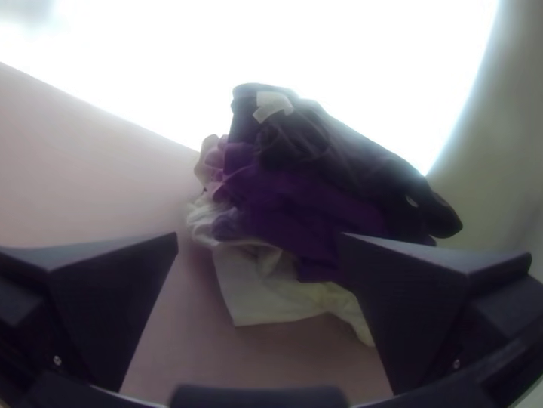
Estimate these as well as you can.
Measured from the camera, the closer of the point at (179, 29) and the black garment at (343, 151) is the black garment at (343, 151).
The point at (311, 263) appears at a camera distance of 254 millimeters.
Looking through the camera, the point at (127, 99) is about 593 millimeters away.
Measured point to point, the point at (179, 29) and the black garment at (343, 151) are 568 millimeters apart.
Of the point at (369, 68) and the point at (259, 309), the camera is closer to the point at (259, 309).
Of the point at (286, 254) and the point at (453, 109), the camera is closer to the point at (286, 254).
